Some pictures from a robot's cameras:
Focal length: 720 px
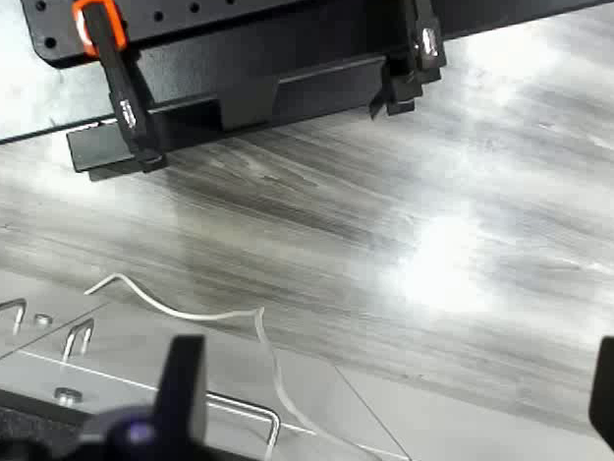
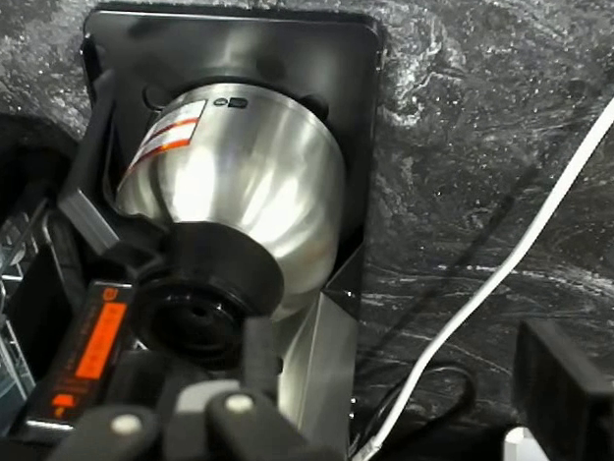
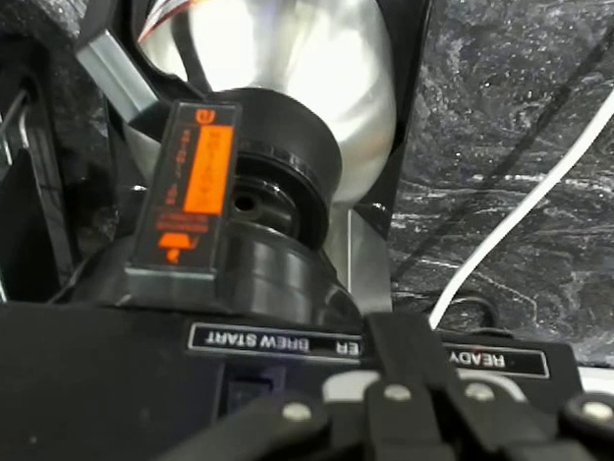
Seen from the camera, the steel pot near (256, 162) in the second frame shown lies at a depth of 0.5 metres.
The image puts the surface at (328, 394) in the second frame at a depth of 0.6 metres.
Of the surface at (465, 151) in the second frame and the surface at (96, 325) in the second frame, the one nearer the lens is the surface at (96, 325) in the second frame.
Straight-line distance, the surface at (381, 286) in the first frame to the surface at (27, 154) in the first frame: 0.6 metres.
